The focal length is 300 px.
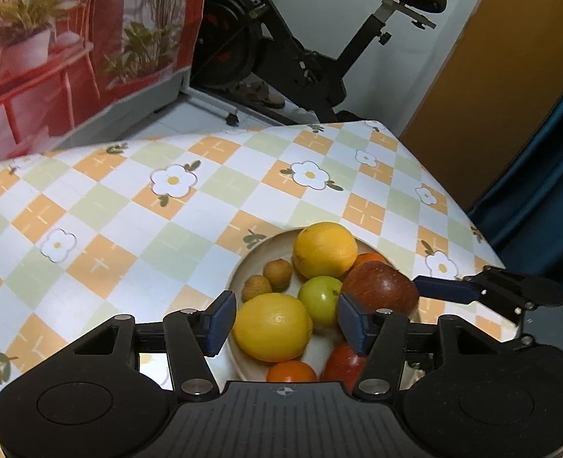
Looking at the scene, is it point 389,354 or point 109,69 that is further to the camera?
point 109,69

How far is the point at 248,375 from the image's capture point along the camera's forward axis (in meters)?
0.210

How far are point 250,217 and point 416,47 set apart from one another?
1199 mm

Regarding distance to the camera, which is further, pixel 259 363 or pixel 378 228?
pixel 378 228

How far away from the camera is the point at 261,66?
1129mm

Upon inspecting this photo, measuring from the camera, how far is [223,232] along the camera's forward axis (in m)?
0.313

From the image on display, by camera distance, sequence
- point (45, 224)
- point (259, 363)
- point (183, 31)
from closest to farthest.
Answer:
point (259, 363), point (45, 224), point (183, 31)

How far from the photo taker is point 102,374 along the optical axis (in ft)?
0.191

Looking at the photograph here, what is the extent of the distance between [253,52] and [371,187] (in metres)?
0.947

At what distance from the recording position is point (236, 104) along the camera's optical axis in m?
1.268

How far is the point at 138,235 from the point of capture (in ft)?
0.927

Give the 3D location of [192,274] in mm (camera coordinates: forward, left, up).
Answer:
(275, 85, -43)

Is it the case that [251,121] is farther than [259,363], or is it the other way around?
[251,121]

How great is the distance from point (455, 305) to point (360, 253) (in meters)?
0.150

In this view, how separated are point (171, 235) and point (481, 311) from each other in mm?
397

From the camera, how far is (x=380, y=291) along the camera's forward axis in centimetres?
19.6

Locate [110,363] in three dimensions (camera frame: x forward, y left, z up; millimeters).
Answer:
(63, 44, -35)

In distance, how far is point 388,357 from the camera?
0.238ft

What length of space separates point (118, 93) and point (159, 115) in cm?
33.8

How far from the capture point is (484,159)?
2.284ft

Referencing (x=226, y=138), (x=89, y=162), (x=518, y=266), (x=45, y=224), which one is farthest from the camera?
(x=518, y=266)

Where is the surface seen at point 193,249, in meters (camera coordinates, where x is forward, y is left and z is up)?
(0.291, 0.088, -0.021)

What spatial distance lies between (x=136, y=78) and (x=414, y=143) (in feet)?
3.032
